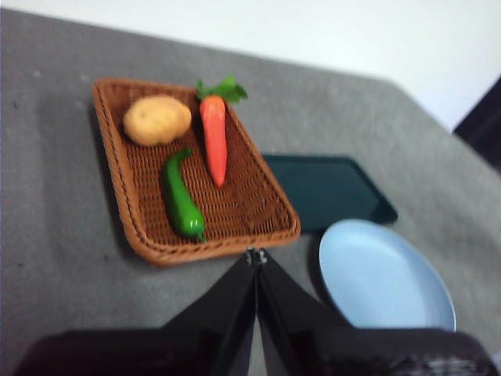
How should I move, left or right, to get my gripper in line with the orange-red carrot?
My answer: left.
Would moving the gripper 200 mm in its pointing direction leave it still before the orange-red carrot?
Yep.
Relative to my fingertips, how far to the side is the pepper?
85 mm to the left, more or less.
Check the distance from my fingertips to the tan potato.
Estimated at 364 mm.
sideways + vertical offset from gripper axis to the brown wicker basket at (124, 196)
Shift 129 mm to the left and 58 mm down.
